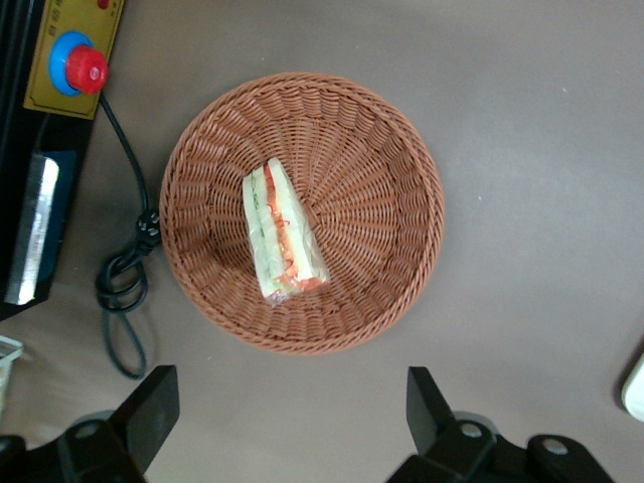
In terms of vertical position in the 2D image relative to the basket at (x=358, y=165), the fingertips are further down.
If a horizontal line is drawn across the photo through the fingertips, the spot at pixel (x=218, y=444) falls below it.
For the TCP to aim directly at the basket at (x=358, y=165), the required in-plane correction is 2 inches right and 4 inches up.
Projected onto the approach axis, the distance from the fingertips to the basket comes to 11 inches.
